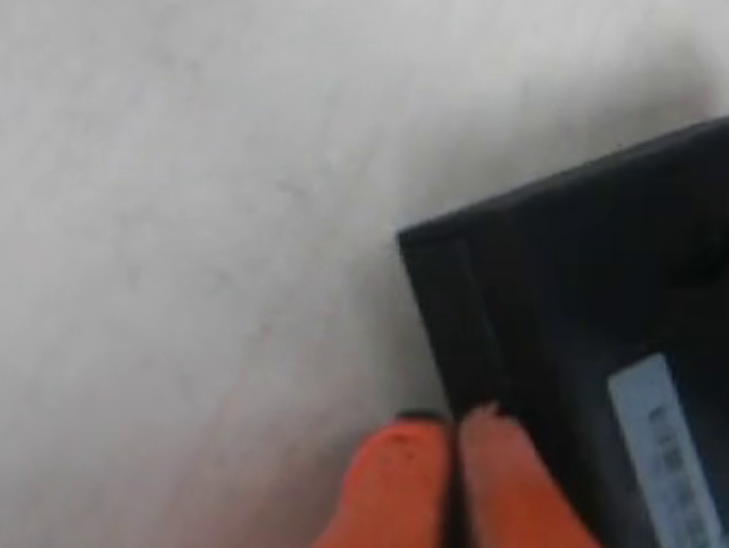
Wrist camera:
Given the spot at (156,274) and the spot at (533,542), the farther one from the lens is the spot at (156,274).
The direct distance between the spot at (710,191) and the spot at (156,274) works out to 6.6cm.
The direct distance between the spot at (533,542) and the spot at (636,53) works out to 9.5cm.
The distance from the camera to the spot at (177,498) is 12.1cm.
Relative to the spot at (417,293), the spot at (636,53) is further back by 2.7cm.
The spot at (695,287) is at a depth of 12.5cm.
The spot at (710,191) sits 12.8cm from the camera.
